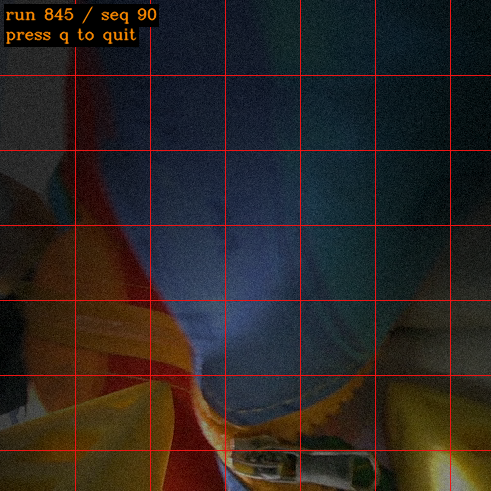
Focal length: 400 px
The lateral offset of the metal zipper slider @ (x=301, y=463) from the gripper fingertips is 0.4 centimeters to the right.
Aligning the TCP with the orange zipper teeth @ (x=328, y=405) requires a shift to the right.
